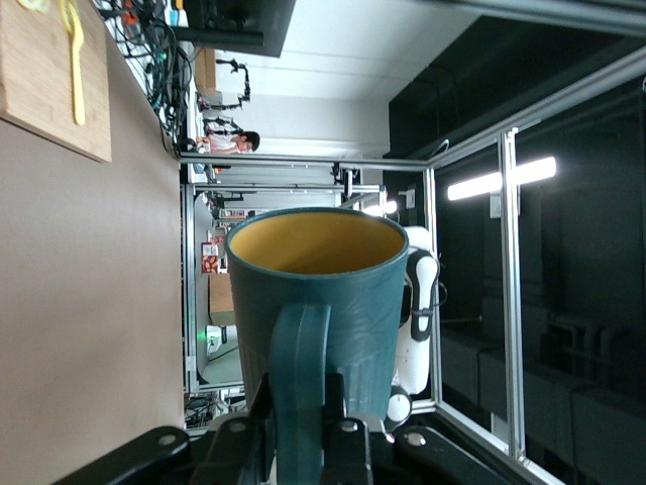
Report the depth value at point x=22, y=194. Report lengths in cm. Answer in JSON. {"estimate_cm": 43.1}
Report the depth value at point x=121, y=321. Report lengths in cm. Answer in JSON. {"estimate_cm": 79.7}
Report the depth value at point x=130, y=101. Report lengths in cm. Answer in JSON. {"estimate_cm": 90.5}
